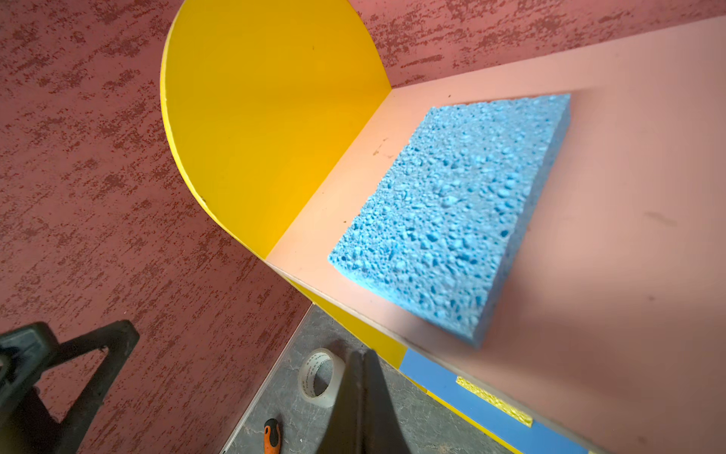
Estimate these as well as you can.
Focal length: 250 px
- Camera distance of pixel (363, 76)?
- 9.1 inches
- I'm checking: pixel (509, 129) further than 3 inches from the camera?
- yes
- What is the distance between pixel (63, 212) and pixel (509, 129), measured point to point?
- 22.7 inches
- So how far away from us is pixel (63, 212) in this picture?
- 15.0 inches
